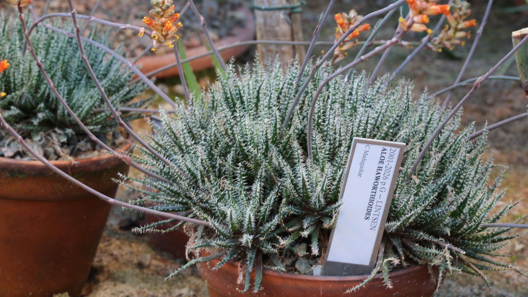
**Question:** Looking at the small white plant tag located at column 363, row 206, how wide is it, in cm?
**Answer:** 3.5

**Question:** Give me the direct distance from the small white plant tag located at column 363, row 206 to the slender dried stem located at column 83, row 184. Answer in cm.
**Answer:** 20.8

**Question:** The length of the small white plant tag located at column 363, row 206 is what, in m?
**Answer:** 0.101

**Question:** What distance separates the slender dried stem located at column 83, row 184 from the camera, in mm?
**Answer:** 643

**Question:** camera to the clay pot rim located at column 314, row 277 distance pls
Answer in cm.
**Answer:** 63.7

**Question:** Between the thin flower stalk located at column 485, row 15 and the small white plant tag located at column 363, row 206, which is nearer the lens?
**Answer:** small white plant tag

